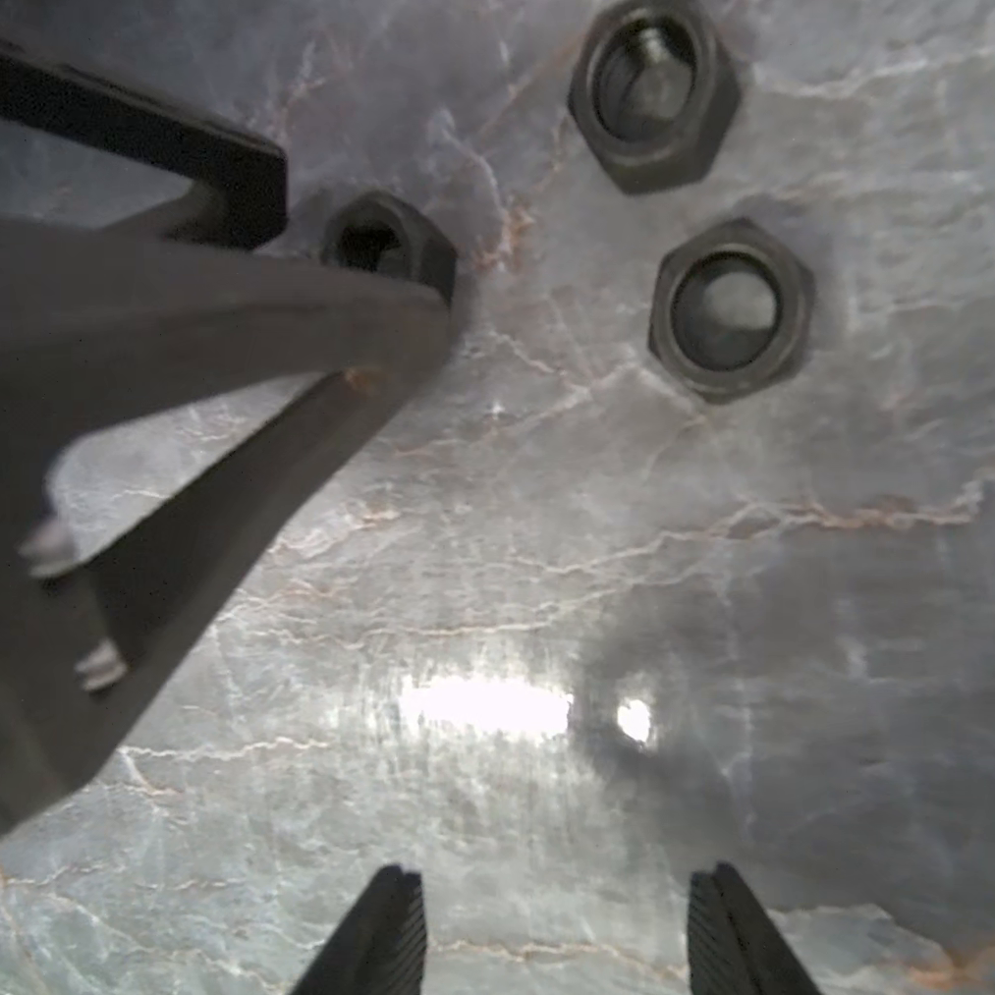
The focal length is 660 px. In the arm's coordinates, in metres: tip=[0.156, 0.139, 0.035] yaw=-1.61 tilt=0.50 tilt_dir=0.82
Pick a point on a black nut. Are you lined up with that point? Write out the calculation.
Black nut: pixel (652, 88)
Spot straight below the gripper: (602, 822)
Offset right in the image: about 0.006 m
Offset up in the image: about 0.109 m
Image right, in the arm's axes = (cos(yaw), sin(yaw)) = (cos(-1.61), sin(-1.61)) = (-0.039, -0.999)
Image up, in the arm's axes = (-sin(yaw), cos(yaw)) = (0.999, -0.039)
Move = offset right * image right + offset up * image up = 0.006 * (-0.039, -0.999) + 0.109 * (0.999, -0.039) = (0.109, -0.010) m
Target = tip + move = (0.156, 0.139) + (0.109, -0.010) = (0.265, 0.129) m
Length of the move = sqrt(0.109^2 + (-0.010)^2) = 0.109 m
Lined up (within 0.02 m)? 0.109 >= 0.02, so no
